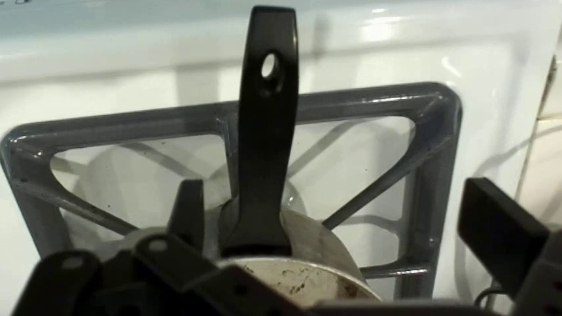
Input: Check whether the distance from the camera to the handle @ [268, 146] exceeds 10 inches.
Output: no
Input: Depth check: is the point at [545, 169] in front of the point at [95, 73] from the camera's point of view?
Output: no
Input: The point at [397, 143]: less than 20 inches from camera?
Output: yes
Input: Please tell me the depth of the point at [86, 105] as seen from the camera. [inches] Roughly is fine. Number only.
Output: 10
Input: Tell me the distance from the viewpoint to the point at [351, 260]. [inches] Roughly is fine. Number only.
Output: 11
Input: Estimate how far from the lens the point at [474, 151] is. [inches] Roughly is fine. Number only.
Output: 12
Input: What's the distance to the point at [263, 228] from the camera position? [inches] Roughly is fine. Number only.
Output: 9
